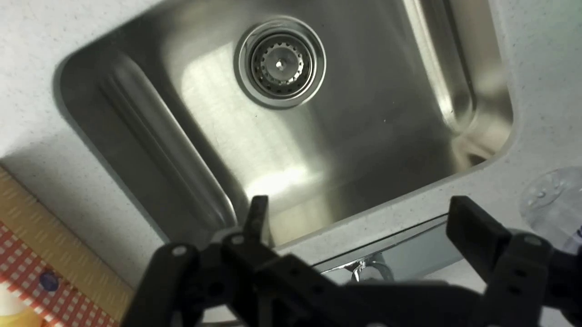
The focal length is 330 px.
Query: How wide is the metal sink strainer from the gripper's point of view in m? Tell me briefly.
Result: 0.119m wide.
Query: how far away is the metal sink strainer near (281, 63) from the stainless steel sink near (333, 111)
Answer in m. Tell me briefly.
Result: roughly 0.097m
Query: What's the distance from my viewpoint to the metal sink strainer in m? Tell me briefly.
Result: Around 0.452m.
